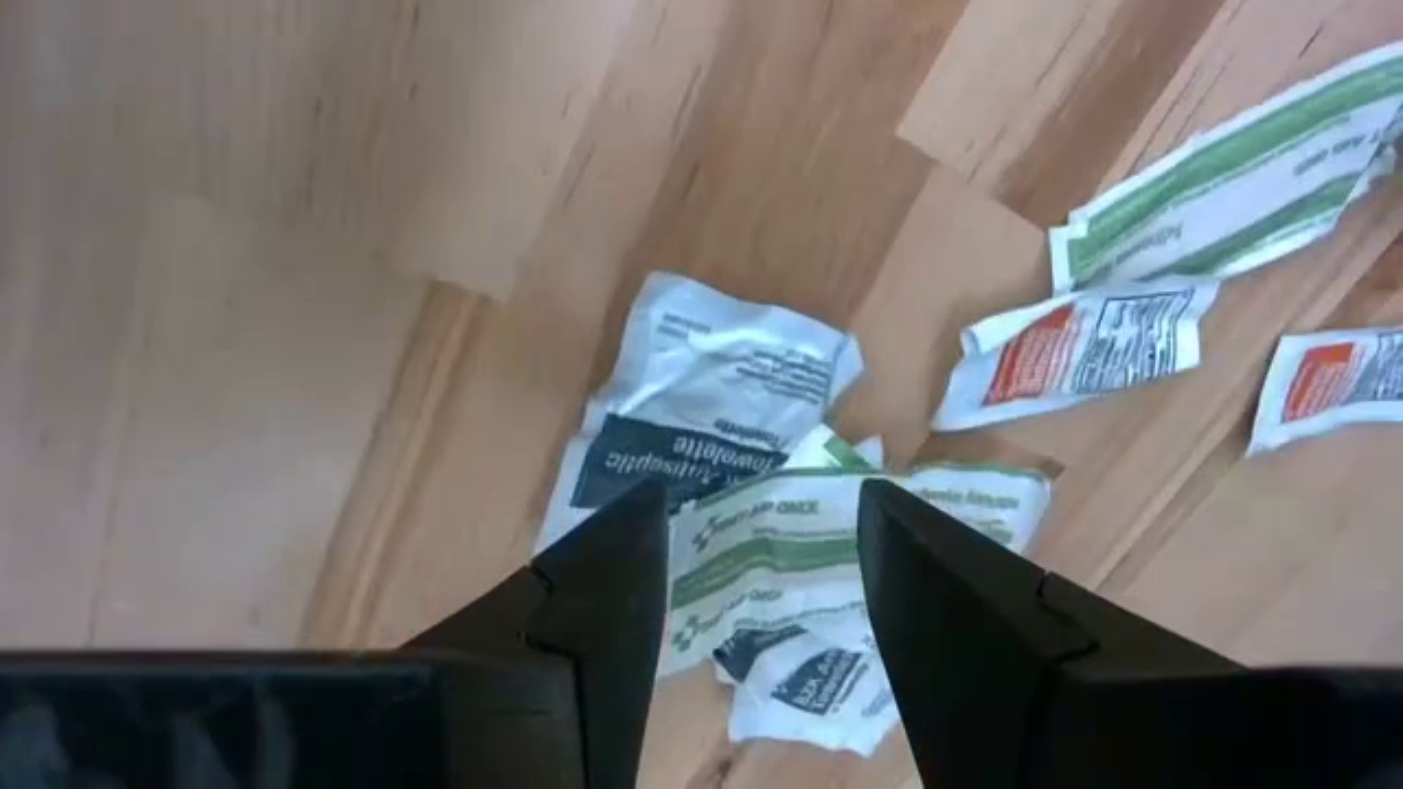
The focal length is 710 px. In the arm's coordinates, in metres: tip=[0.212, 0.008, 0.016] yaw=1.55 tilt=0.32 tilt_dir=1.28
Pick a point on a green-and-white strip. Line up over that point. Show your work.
Green-and-white strip: at (772, 527)
Spot straight below the gripper: (734, 470)
Offset right in the picture ≈ 0.006 m
Offset up in the picture ≈ -0.012 m
Picture right, in the arm's axes = (cos(yaw), sin(yaw)) = (cos(1.55), sin(1.55)) = (0.021, 1.000)
Picture up, in the arm's axes = (-sin(yaw), cos(yaw)) = (-1.000, 0.021)
Move = offset right × picture right + offset up × picture up = 0.006 × (0.021, 1.000) + (-0.012) × (-1.000, 0.021) = (0.012, 0.006) m
Goal = tip + move = (0.212, 0.008) + (0.012, 0.006) = (0.224, 0.014) m
Distance to move = √(0.012² + 0.006²) = 0.013 m
Lined up before the move (within 0.02 m)? 0.013 < 0.02, so yes
